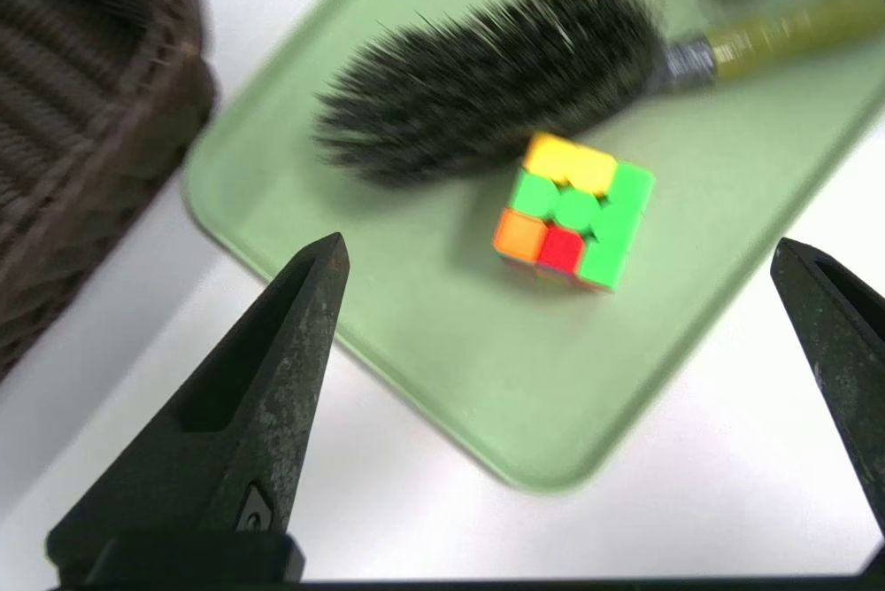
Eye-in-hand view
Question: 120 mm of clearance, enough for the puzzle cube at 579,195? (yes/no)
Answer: Yes

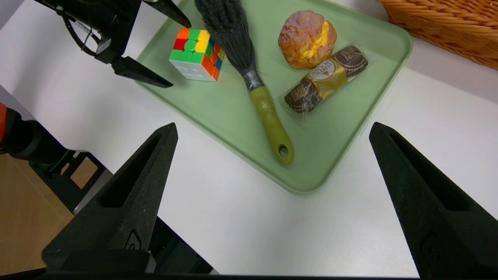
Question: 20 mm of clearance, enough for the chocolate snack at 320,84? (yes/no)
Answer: No

